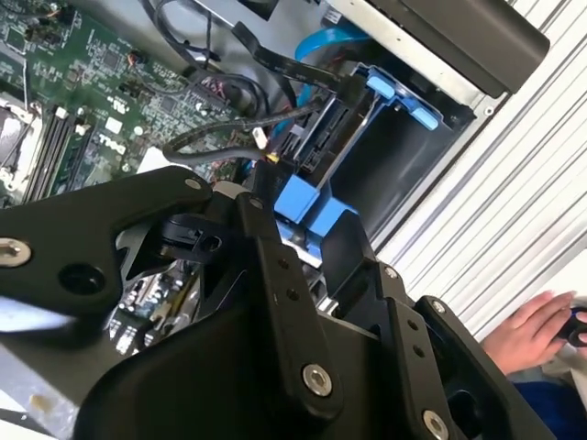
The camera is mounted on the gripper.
> How far is the spot at x=560, y=88 from me, looking through this camera in cm?
About 33.3 centimeters.
> What is the distance between the spot at x=383, y=317 and the spot at x=560, y=88, measured point to point in cm?
About 35.6 centimeters.
> What's the straight distance from the spot at x=383, y=71 over to the spot at x=481, y=252 in cm?
About 29.7 centimeters.
> I need to know: is the spot at x=481, y=252 over 30 centimeters from the camera? Return a boolean.
True
> Please report the distance between the lens and the spot at x=383, y=317. I need it in cm.
About 9.9 centimeters.
> For this image, determine the depth of the spot at x=383, y=71. I need it in cm.
About 19.5 centimeters.
> The spot at x=501, y=394 is how far from the spot at x=169, y=29 in cm?
About 35.1 centimeters.
